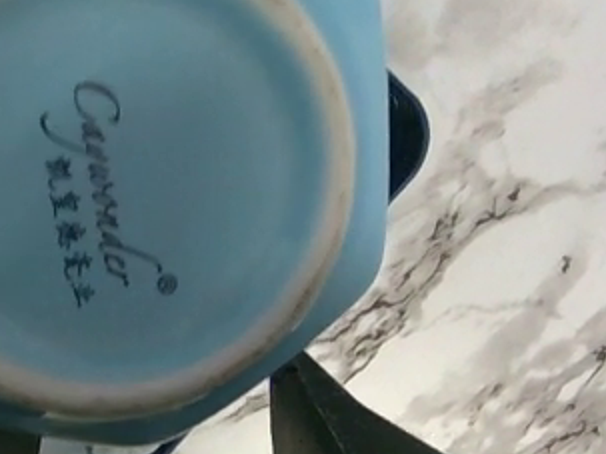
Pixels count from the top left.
measured depth of the spot at (121, 71): 69 mm
camera range to the spot at (7, 225): 70 mm
distance between the spot at (121, 71) and the spot at (413, 291): 163 mm
nearest pick (the spot at (477, 445), the spot at (177, 341)): the spot at (177, 341)
